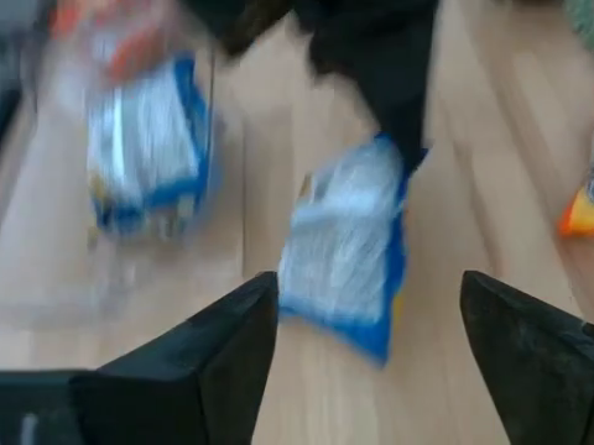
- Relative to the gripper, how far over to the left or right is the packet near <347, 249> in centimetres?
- 0.5 cm left
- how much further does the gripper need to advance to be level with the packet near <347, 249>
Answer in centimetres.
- approximately 9.8 cm
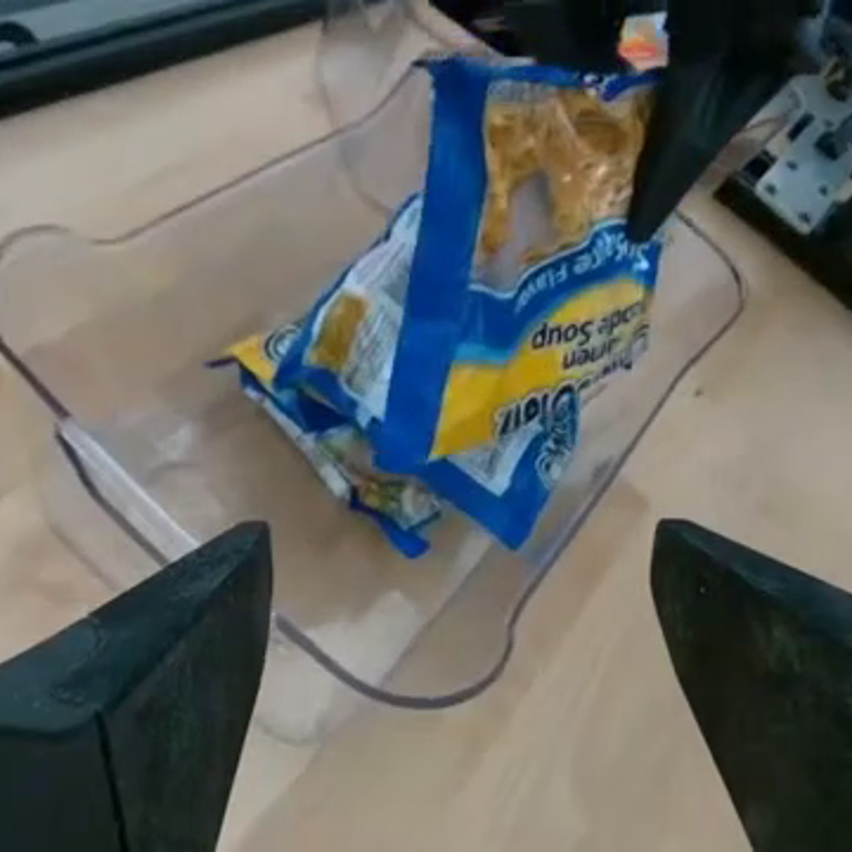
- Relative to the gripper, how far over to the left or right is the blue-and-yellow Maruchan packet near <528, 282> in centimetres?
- 2.9 cm right
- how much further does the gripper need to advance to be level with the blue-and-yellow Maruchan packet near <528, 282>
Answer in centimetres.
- approximately 13.6 cm
